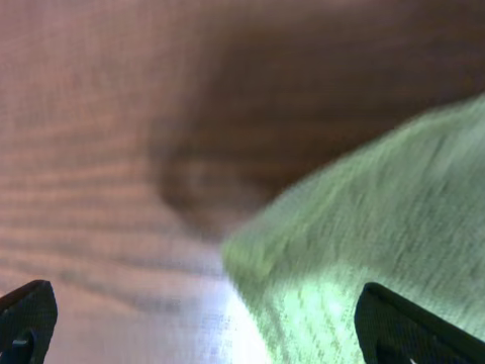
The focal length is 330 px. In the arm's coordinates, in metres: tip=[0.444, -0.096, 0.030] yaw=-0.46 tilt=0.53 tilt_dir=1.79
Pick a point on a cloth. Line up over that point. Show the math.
Cloth: at (403, 218)
Where the gripper would land: (233, 262)
Gap right in the picture ~ 0.059 m
Gap up in the picture ~ 0.021 m
Picture right, in the arm's axes = (cos(yaw), sin(yaw)) = (cos(-0.46), sin(-0.46)) = (0.896, -0.444)
Picture up, in the arm's axes = (-sin(yaw), cos(yaw)) = (0.444, 0.896)
Move = gap right * picture right + gap up * picture up = 0.059 * (0.896, -0.444) + 0.021 * (0.444, 0.896) = (0.062, -0.007) m
Target = tip + move = (0.444, -0.096) + (0.062, -0.007) = (0.506, -0.103) m
Length of the move = sqrt(0.062**2 + (-0.007)**2) = 0.062 m
Lined up already (within 0.02 m)? 0.062 >= 0.02, so no
